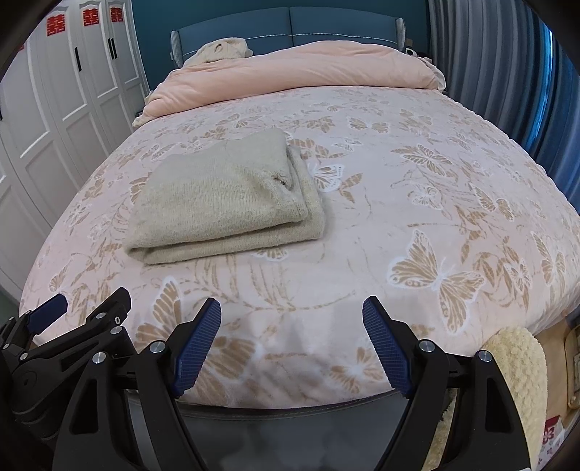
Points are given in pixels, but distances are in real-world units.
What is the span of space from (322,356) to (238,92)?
1029 millimetres

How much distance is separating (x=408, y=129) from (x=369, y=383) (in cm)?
62.0

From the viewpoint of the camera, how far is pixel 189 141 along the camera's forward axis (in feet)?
1.76

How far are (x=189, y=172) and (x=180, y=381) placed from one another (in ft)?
0.95

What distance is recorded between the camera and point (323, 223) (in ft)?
0.86

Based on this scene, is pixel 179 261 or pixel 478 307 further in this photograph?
pixel 179 261

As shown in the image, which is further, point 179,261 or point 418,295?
point 179,261

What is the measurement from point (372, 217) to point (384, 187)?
0.08m

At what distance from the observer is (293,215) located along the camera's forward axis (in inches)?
9.29

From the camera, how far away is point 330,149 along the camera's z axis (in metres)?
0.42

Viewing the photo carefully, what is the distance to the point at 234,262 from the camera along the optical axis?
257mm

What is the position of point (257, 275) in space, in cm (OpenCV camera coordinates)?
(-3.7, 3.4, 24.2)

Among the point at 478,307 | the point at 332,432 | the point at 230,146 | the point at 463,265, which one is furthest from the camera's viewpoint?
the point at 230,146

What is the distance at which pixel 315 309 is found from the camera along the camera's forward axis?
0.21 meters

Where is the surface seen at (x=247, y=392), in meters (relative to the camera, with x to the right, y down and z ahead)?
(-0.042, 0.141, 0.178)

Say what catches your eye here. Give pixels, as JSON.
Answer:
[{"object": "cream fleecy cloth", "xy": [518, 366]}]

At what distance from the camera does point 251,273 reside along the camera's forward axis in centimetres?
24.4

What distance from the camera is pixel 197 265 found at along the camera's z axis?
0.849 feet
